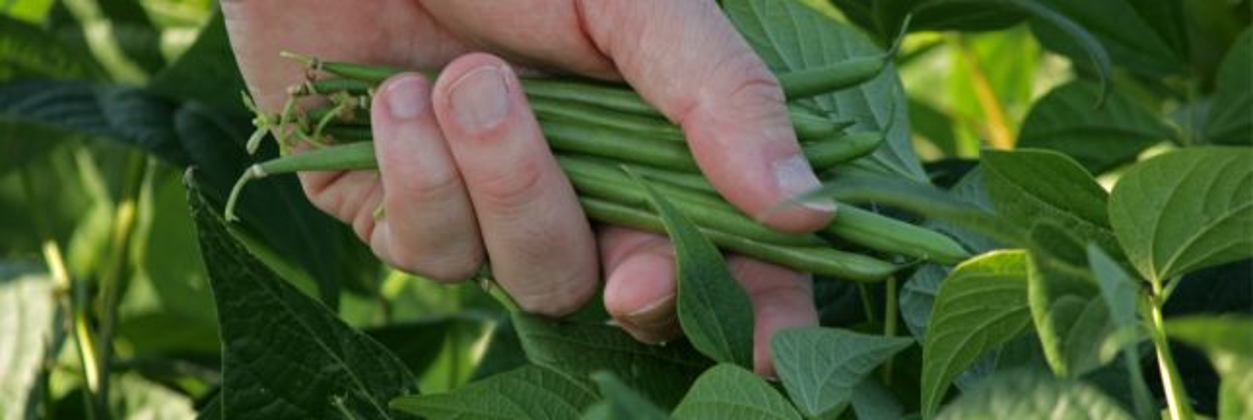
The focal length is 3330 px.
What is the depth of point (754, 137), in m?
0.71
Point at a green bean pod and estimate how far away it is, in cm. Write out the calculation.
Location: (754, 247)
Endpoints: (579, 201), (890, 275)
Apparent span = sqrt((890 - 579)**2 + (275 - 201)**2) = 320 px
Actual span ~ 6.9 cm
Depth = focal length * actual span / apparent span = 3330 * 6.9 / 320 = 71.8 cm
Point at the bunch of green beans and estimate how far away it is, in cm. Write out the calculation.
Location: (642, 148)
Endpoints: (263, 113), (962, 253)
Apparent span = sqrt((962 - 263)**2 + (253 - 113)**2) = 713 px
Actual span ~ 15.8 cm
Depth = focal length * actual span / apparent span = 3330 * 15.8 / 713 = 73.8 cm
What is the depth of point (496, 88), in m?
0.73
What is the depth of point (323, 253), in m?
0.96
